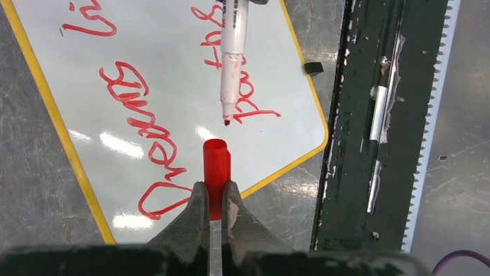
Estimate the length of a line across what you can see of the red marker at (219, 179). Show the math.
Actual span ≈ 1.2 cm
Opposite edges: (204, 179), (229, 179)
Apparent span = 229 - 204 = 25 px
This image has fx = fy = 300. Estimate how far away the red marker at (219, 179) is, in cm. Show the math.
Distance = focal length * actual span / apparent span = 300 * 1.2 / 25 = 14.4 cm
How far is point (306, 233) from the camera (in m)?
0.41
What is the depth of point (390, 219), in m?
0.40
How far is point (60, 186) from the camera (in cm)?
42.1
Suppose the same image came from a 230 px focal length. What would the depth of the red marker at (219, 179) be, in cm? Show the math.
Distance = focal length * actual span / apparent span = 230 * 1.2 / 25 = 11.0 cm
